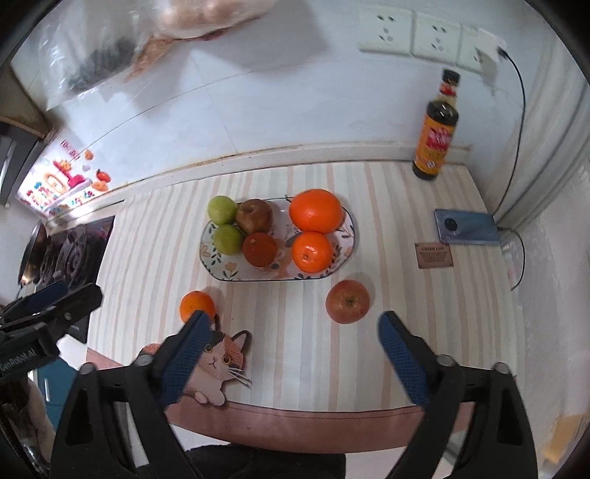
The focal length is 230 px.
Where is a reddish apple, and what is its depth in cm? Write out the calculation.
Position in the image: (347, 300)
Edges: (327, 312), (367, 291)
Span in the image = sqrt((367 - 327)^2 + (312 - 291)^2) = 45 px
Actual span: about 6.1 cm
Depth = focal length * actual span / span in the image = 230 * 6.1 / 45 = 31.2 cm
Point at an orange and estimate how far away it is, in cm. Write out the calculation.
Position in the image: (314, 210)
Edges: (289, 207), (343, 214)
Span in the image = sqrt((343 - 289)^2 + (214 - 207)^2) = 54 px
Actual span: about 8.3 cm
Depth = focal length * actual span / span in the image = 230 * 8.3 / 54 = 35.4 cm
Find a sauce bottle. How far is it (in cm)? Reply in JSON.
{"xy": [441, 118], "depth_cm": 27.2}
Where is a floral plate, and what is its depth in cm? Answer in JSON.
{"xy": [222, 266], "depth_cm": 38.8}
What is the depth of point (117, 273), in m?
0.447
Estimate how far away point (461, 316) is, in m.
0.291
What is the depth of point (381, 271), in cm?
35.0
